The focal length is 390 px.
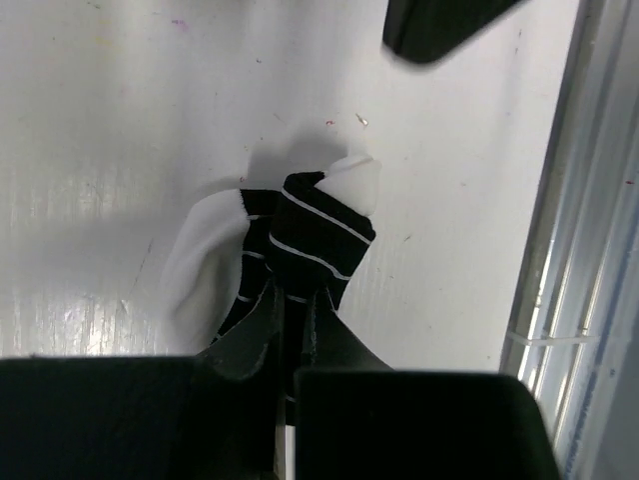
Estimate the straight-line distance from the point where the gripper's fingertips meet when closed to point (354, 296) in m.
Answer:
0.040

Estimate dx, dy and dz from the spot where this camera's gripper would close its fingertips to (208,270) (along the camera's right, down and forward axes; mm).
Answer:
(-33, -8, -9)

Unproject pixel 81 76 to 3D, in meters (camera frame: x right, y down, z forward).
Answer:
(-0.078, -0.055, 0.128)

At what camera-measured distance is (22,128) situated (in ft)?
0.410

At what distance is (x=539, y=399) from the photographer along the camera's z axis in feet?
0.785

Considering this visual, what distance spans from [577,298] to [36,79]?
28.2 cm

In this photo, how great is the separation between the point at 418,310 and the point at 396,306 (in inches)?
0.53

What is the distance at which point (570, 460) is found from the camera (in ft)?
0.850

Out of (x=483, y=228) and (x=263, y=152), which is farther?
(x=483, y=228)

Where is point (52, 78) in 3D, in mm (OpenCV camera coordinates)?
(-86, -53, 125)

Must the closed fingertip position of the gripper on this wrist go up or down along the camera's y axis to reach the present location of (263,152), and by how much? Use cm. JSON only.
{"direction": "up", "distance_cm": 5.3}

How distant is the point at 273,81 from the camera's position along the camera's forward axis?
0.150 m

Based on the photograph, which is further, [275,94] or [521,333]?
[521,333]

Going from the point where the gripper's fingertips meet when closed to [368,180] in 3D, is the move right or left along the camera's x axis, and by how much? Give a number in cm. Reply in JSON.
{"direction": "right", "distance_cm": 2.4}

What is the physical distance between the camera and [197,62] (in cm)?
13.9

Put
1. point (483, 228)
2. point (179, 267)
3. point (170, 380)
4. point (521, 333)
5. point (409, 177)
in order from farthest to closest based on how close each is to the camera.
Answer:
point (521, 333) → point (483, 228) → point (409, 177) → point (179, 267) → point (170, 380)

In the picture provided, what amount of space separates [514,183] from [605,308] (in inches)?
4.46

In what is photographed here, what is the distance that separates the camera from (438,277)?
7.73 inches

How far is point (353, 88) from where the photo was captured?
161mm

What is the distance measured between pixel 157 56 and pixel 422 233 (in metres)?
0.133

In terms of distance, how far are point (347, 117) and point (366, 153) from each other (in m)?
0.017

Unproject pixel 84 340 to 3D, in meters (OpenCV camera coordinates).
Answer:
(-0.087, 0.037, 0.144)

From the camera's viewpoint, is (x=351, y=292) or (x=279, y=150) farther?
(x=351, y=292)

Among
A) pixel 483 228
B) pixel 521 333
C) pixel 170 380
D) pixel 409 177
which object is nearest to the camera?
pixel 170 380

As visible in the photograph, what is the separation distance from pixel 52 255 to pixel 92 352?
0.039 metres

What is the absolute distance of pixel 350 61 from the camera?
15.9cm

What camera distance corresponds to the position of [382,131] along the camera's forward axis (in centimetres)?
17.0
